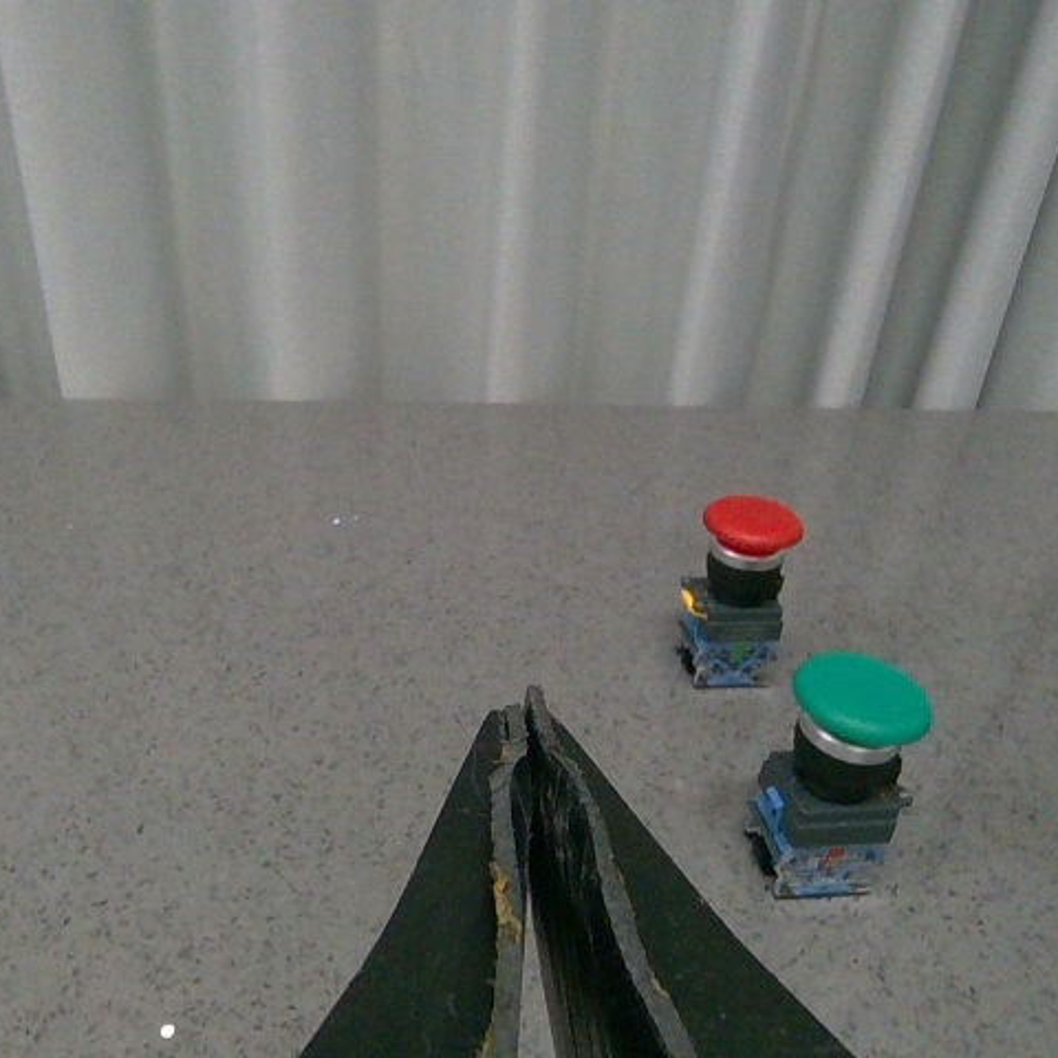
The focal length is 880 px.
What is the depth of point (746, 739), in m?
0.35
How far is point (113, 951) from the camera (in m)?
0.26
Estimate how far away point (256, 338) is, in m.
0.66
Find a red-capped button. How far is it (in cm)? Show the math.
Pixel: (750, 527)
Edge pixels: (706, 527), (803, 527)
Apparent size = 803 - 706 = 97 px
Actual size ≈ 3.8 cm
Distance from the camera = focal length · actual size / apparent size = 880 · 3.8 / 97 = 34.5 cm
